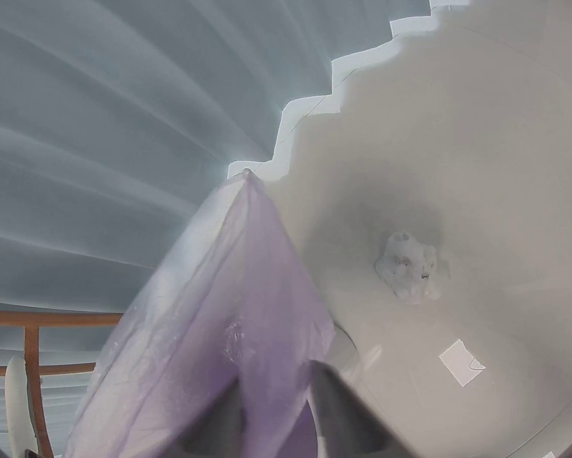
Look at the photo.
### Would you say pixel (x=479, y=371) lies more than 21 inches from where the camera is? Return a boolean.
False

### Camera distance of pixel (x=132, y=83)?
About 0.29 meters

